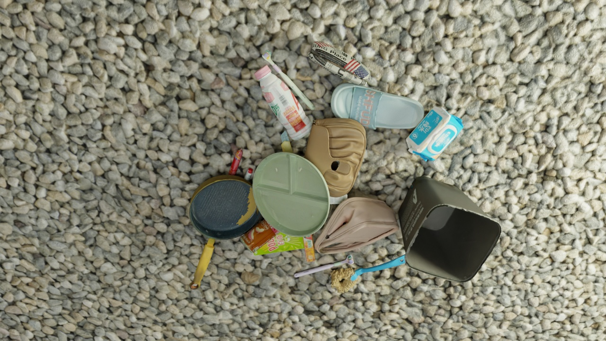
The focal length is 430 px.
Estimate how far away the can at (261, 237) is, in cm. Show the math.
Endpoints: (247, 247), (272, 227)
Physical size ≈ 9.1 cm
Size in pixels = √((272 − 247)² + (247 − 227)²) = 32 px
Depth = focal length × physical size / size in pixels = 430 × 9.1 / 32 = 122.3 cm
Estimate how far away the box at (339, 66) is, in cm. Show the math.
Endpoints: (311, 47), (369, 80)
Physical size ≈ 16.0 cm
Size in pixels = √((369 − 311)² + (80 − 47)²) = 67 px
Depth = focal length × physical size / size in pixels = 430 × 16.0 / 67 = 102.7 cm
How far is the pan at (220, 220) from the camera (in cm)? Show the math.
Endpoints: (259, 211), (191, 285)
Physical size ≈ 27.8 cm
Size in pixels = √((259 − 191)² + (285 − 211)²) = 100 px
Depth = focal length × physical size / size in pixels = 430 × 27.8 / 100 = 119.5 cm
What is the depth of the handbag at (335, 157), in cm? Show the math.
Endpoints: (335, 117), (335, 197)
Physical size ≈ 20.1 cm
Size in pixels = 197 − 117 = 80 px
Depth = focal length × physical size / size in pixels = 430 × 20.1 / 80 = 108.0 cm
